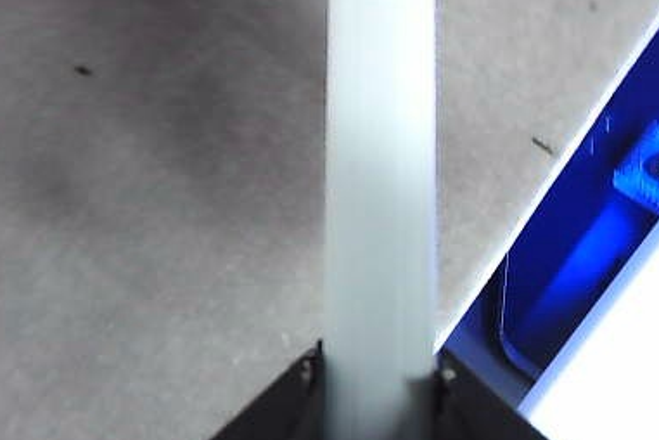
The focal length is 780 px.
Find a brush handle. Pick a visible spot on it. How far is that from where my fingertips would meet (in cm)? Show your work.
Where the fingertips would meet: at (377, 376), depth ≈ 13.3 cm
Brush handle: at (379, 149), depth ≈ 11.5 cm
Ahead = object depth − fingertip depth = 11.5 − 13.3 = -1.8 cm
Right of the fingertips ≈ 0.0 cm
Down from the fingertips ≈ -3.7 cm
Distance = √(ahead² + right² + down²) = √((-1.8)² + 0.0² + (-3.7)²) = 4.1 cm
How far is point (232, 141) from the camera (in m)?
0.27
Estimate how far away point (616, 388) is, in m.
0.27
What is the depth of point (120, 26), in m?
0.27
